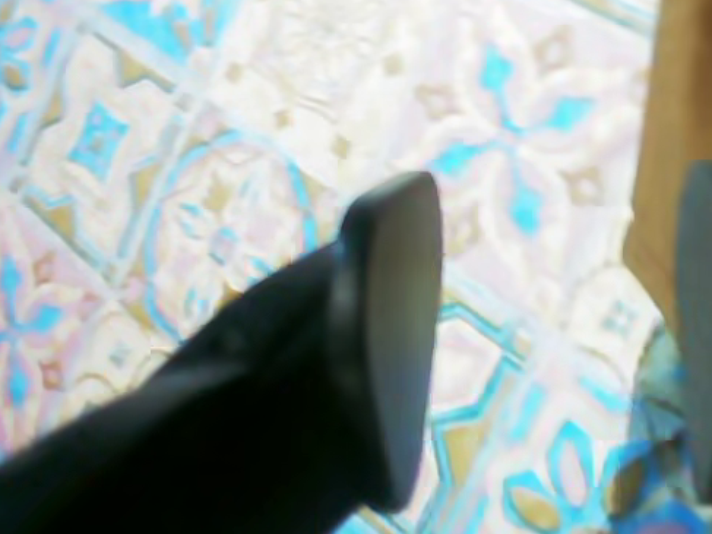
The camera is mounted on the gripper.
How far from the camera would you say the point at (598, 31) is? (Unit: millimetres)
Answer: 236 mm
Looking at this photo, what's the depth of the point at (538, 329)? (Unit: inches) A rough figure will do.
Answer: 9 in
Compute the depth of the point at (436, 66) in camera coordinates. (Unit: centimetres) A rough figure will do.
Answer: 27 cm
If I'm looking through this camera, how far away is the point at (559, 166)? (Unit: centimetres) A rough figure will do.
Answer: 24 cm
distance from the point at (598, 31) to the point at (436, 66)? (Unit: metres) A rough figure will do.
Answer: 0.06 m
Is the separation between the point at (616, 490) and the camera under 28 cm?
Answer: yes
